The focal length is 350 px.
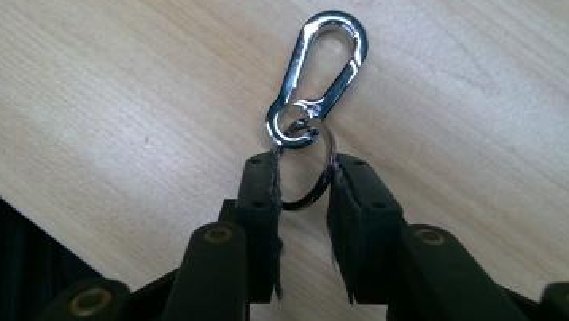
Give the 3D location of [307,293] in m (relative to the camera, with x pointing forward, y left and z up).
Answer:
(0.121, -0.008, -0.047)

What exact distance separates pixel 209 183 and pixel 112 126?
0.04 meters

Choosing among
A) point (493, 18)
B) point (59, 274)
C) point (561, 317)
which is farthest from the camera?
point (59, 274)

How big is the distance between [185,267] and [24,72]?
0.12 meters

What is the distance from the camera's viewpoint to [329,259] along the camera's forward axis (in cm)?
12.1

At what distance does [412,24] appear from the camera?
117mm

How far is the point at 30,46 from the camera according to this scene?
12.8 cm

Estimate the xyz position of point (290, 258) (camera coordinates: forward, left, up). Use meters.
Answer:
(0.122, -0.002, -0.035)

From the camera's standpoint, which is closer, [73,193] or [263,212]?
[263,212]

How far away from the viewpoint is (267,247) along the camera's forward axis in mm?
75

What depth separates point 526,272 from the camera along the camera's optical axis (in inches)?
4.53

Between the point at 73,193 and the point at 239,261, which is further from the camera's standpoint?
the point at 73,193

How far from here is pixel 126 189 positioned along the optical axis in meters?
0.12

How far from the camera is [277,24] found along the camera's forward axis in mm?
121

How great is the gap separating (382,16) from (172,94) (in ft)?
0.25

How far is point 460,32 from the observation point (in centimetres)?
11.6

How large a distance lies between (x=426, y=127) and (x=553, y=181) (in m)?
0.04

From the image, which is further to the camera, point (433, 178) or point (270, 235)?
point (433, 178)

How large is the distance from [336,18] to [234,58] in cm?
3.7

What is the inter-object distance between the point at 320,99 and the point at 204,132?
4.2cm

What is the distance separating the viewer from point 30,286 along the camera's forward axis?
195 mm

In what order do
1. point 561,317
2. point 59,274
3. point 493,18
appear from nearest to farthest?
point 561,317, point 493,18, point 59,274

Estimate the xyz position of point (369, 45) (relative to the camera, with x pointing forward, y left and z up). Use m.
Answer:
(0.118, -0.029, 0.039)
